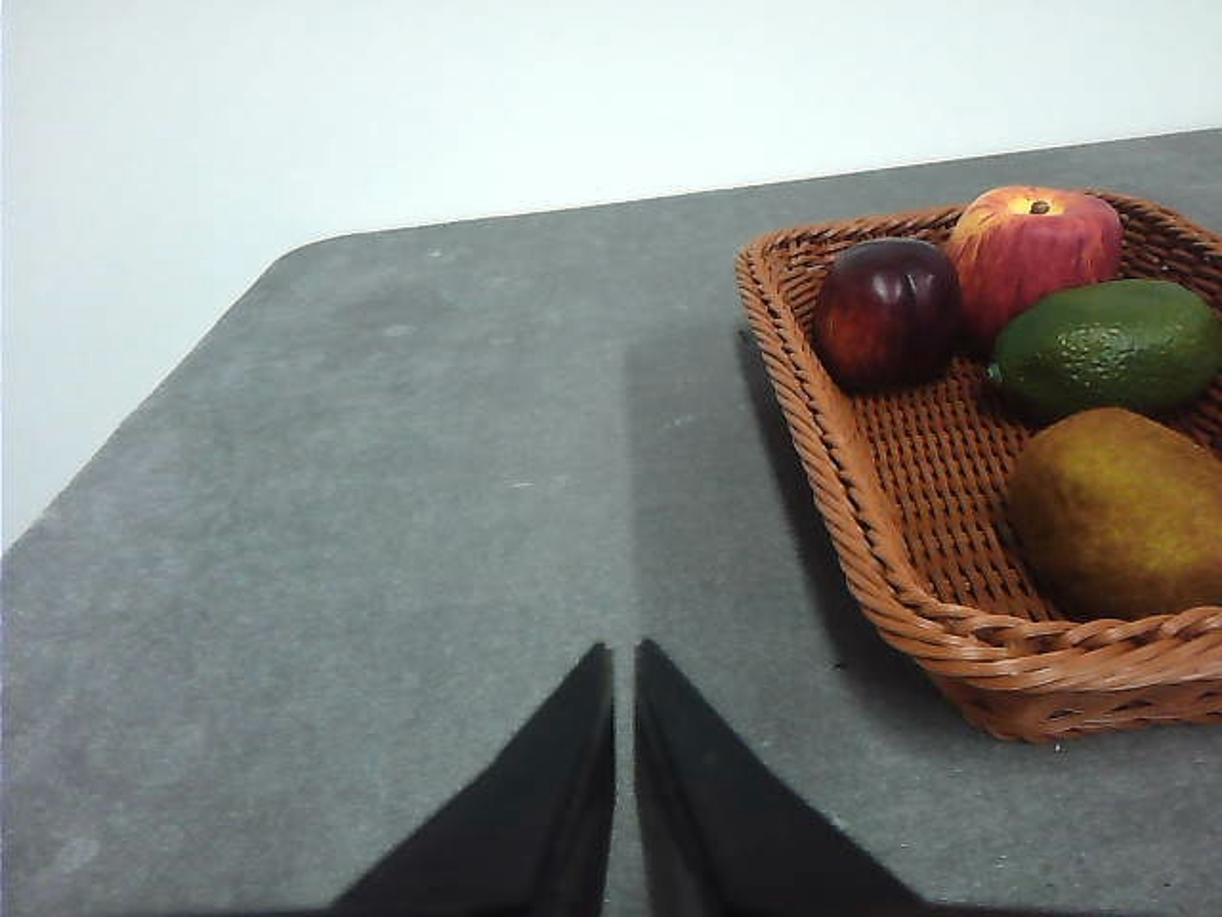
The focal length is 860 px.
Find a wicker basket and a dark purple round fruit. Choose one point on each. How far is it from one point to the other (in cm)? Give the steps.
Wicker basket: at (905, 467), depth: about 33.8 cm
Dark purple round fruit: at (888, 310), depth: about 35.4 cm
Difference across the image: about 6.4 cm
Depth difference = 35.4 - 33.8 = 1.6 cm
Total distance = sqrt(difference across the image^2 + depth difference^2) = sqrt(6.4^2 + 1.6^2) = 6.6 cm
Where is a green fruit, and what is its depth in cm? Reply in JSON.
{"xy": [1135, 344], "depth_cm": 31.2}
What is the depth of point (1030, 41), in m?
0.662
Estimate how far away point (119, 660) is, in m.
0.312
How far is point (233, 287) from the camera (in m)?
0.739
